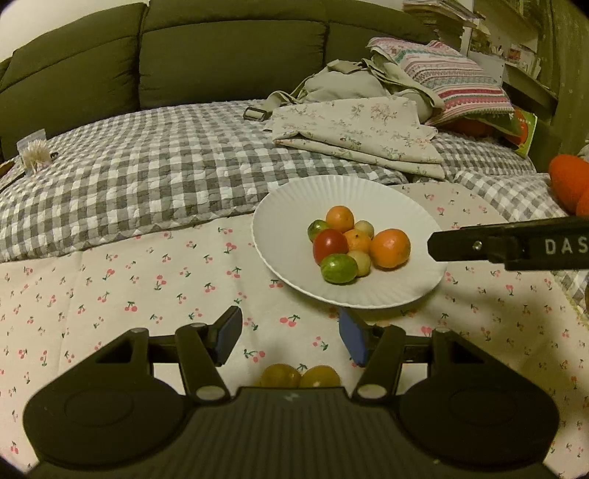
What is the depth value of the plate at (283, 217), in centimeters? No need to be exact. 31
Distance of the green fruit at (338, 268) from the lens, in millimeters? 236
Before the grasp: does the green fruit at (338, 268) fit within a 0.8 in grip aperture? no
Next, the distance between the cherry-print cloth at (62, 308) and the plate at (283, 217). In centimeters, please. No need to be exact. 28
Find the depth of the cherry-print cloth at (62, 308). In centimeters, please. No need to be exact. 22
